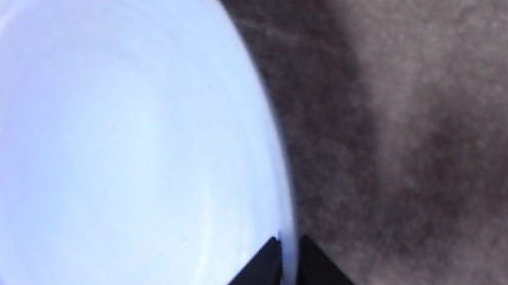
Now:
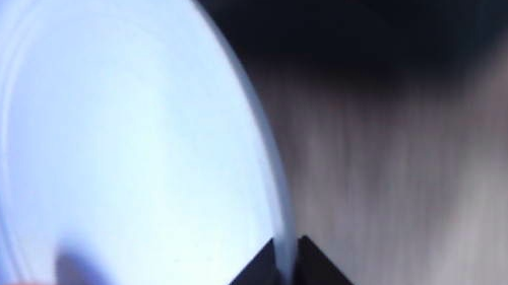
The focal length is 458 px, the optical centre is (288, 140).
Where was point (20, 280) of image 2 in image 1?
out of view
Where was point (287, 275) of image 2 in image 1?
on the gripper
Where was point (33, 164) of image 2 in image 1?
out of view
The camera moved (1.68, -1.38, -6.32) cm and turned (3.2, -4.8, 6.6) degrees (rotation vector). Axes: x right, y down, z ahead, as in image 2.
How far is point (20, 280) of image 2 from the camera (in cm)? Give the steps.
Same point in image 1: out of view, so can't triangulate
Depth by eye ≈ 19.2 cm
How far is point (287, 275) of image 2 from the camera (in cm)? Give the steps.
Same point in image 1: it moves with the camera, so can't triangulate
Depth by eye ≈ 10.6 cm
